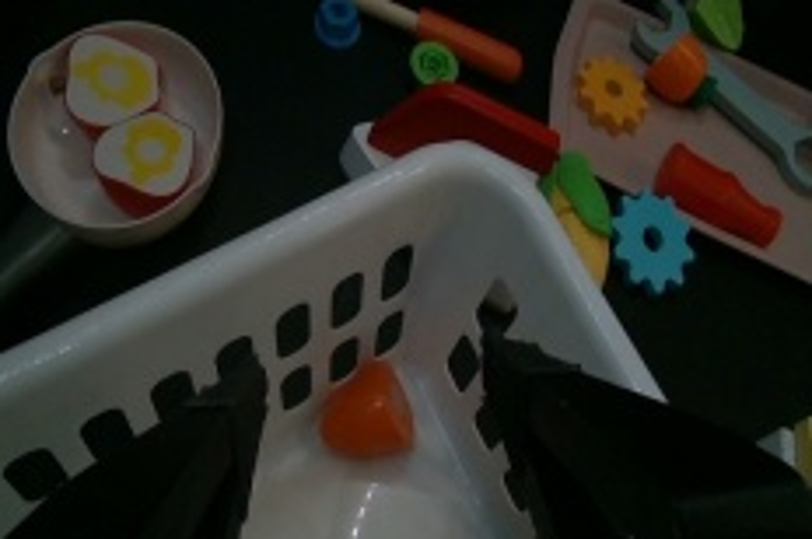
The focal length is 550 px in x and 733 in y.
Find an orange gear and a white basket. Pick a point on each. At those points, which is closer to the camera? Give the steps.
Orange gear: pixel (610, 96), depth ≈ 39.3 cm
White basket: pixel (400, 264), depth ≈ 24.7 cm
Depths: 24.7 < 39.3
Closer: white basket
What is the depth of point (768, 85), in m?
0.42
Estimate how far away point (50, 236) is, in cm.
28.3
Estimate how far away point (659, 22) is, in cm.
43.1
